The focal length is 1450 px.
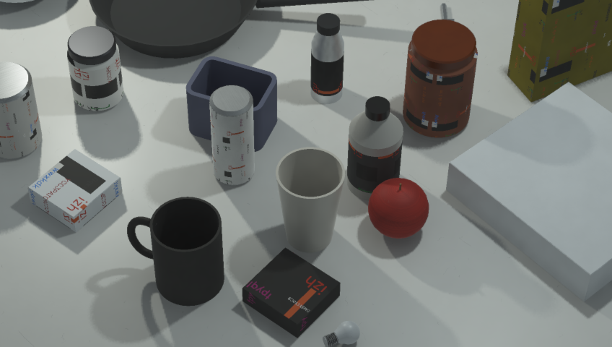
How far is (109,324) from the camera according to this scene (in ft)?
5.60

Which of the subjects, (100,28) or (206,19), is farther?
(206,19)

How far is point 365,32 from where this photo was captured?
204.8cm

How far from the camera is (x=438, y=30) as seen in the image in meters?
1.85

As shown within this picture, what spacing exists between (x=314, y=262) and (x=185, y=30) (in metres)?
0.45

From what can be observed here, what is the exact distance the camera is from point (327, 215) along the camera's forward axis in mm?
1727

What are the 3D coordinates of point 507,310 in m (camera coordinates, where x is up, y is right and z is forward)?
(-0.162, 0.240, 1.726)

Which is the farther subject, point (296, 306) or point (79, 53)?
point (79, 53)

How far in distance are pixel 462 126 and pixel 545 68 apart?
5.33 inches

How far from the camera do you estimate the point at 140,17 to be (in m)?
2.06

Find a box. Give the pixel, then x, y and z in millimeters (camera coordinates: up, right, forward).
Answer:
(75, 190), at (-21, -287, 1807)

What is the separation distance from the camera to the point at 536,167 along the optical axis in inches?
71.21

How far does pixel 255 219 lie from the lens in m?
1.82

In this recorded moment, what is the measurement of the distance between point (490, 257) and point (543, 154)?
153 mm

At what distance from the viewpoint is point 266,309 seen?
5.584ft

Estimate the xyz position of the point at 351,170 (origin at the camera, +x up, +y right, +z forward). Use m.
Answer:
(0.003, 0.057, 1.819)

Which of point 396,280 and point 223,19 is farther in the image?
point 223,19

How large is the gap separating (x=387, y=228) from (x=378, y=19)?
416mm
